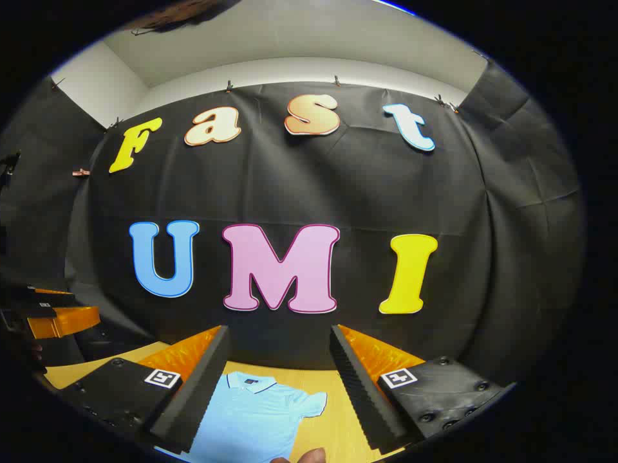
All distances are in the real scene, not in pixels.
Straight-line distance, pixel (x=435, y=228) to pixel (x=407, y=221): 12.4 centimetres.
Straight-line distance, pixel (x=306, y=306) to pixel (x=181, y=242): 47.8 centimetres.
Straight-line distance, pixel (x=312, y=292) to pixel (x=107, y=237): 89.8 centimetres.
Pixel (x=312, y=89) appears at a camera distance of 76.9 centimetres.
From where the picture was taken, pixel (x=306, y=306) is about 61.0 centimetres away.
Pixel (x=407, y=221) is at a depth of 64.9 centimetres.
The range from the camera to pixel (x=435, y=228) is 64.7 centimetres.
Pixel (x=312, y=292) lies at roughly 61.3 centimetres from the camera.
